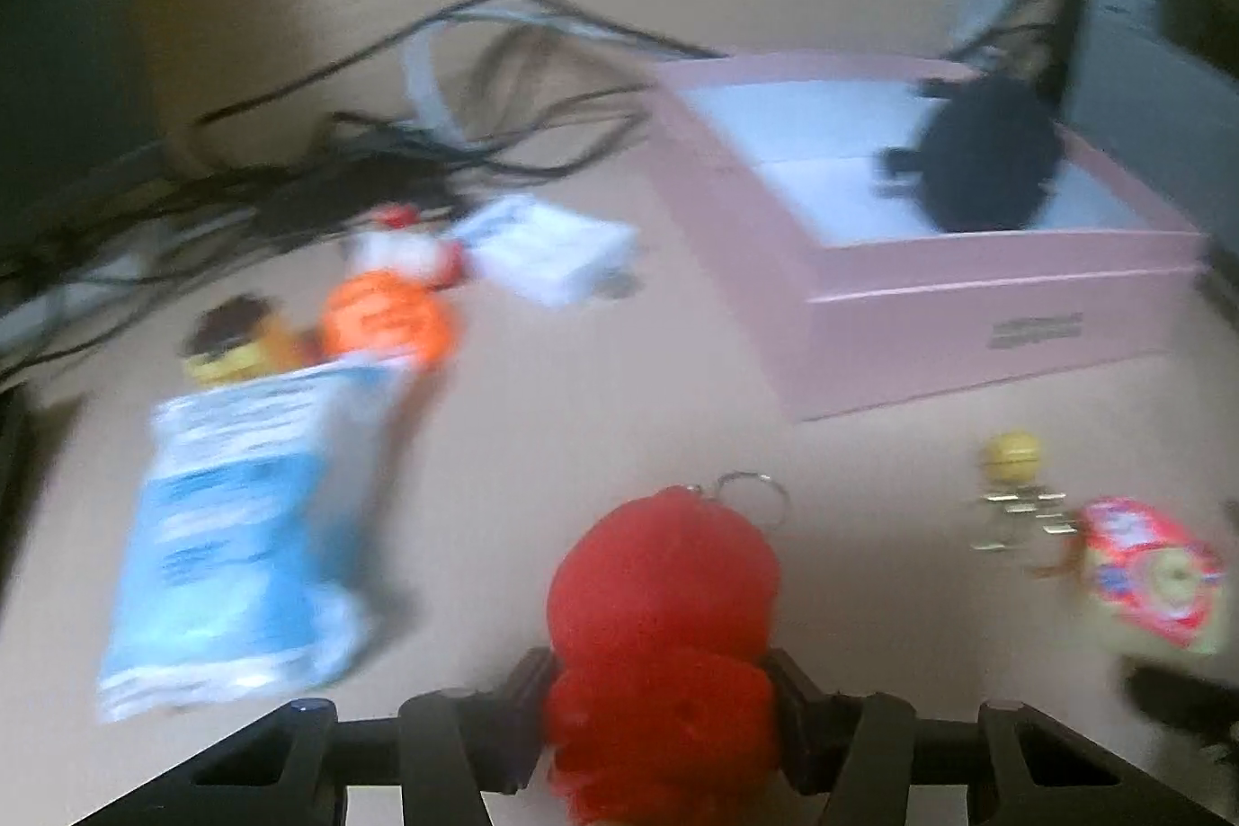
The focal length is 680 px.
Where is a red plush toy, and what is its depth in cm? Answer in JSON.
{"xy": [658, 610], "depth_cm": 12.0}
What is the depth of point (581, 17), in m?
0.296
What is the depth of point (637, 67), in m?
0.355
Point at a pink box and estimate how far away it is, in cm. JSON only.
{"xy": [858, 306], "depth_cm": 18.0}
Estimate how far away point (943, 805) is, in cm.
13.6
